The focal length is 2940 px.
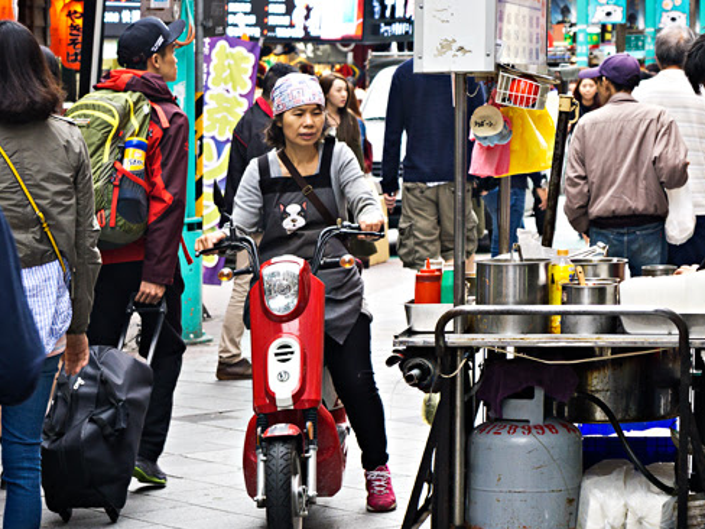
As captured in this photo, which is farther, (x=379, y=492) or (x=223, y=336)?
(x=223, y=336)

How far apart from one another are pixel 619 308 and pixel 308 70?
21591 millimetres

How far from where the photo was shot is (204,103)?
2425 cm

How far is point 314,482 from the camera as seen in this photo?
11204mm

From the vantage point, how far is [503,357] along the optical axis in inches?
370

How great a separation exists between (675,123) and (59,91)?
732cm

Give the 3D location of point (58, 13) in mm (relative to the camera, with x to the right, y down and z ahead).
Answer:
(-2543, -2169, 25443)

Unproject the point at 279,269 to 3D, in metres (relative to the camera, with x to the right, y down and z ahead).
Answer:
(-0.27, 0.02, 11.03)

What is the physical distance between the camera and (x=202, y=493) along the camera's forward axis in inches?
519

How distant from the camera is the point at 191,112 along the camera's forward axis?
22.2m

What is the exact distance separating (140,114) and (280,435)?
2376mm

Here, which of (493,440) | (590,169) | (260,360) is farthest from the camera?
(590,169)

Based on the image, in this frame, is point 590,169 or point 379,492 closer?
point 379,492

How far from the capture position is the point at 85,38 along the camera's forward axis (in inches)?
1011

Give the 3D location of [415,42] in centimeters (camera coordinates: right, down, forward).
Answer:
(21, -75, 988)

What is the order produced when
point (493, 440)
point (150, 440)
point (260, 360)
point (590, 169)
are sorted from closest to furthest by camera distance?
1. point (493, 440)
2. point (260, 360)
3. point (150, 440)
4. point (590, 169)

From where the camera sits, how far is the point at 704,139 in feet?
58.5

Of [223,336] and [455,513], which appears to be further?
[223,336]

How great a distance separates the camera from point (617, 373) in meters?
9.36

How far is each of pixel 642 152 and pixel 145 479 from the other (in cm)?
435

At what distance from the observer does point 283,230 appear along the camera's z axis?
1210 centimetres

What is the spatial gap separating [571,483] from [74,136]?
2006 millimetres

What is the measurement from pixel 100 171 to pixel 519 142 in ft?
5.84
